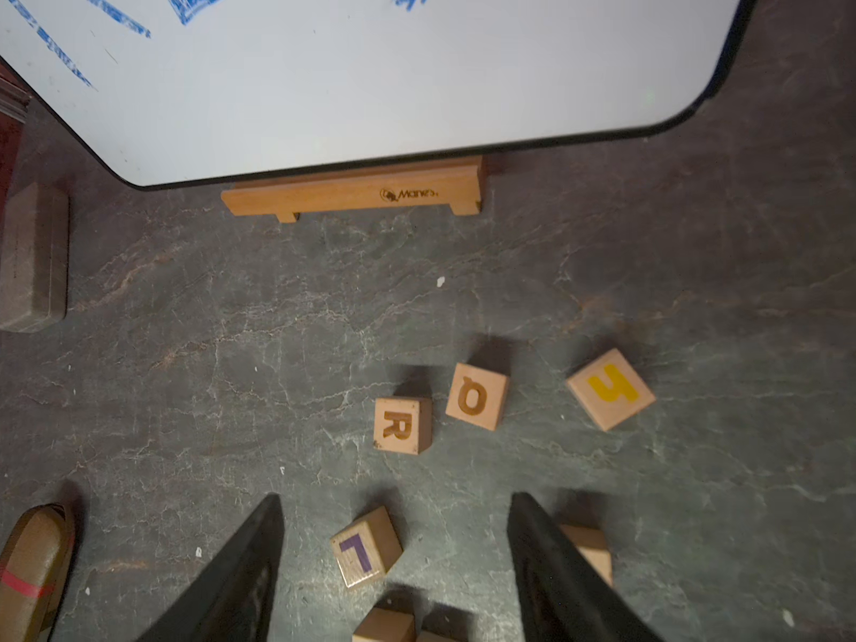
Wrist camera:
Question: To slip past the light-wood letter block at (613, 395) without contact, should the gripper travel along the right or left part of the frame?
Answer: left

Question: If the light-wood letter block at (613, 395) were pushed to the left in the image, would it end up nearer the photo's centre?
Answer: yes

